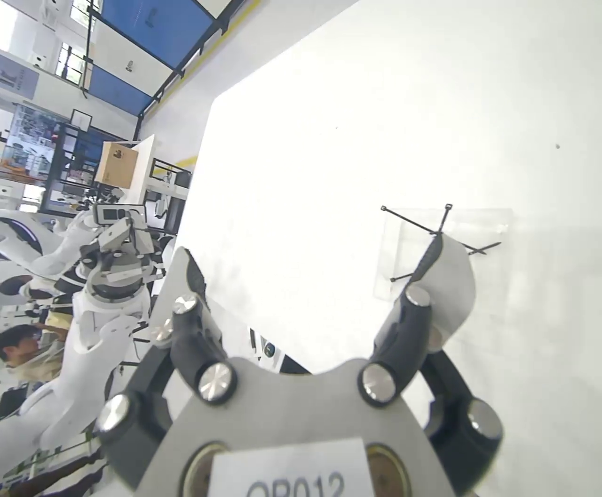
Between point 243,34 and point 368,275, the one lying at greater depth is point 243,34.
Along the camera's viewing axis, point 541,259 is 0.17 m out.
Seen from the camera, point 340,180 lies further off than point 526,364 by about 0.15 m.
From the lens, point 516,355 is about 0.17 m away.
The vector from point 340,180 to point 516,355 has a length of 0.26 m.
The distance separating point 526,364 and point 368,275 is roughly 0.15 m.
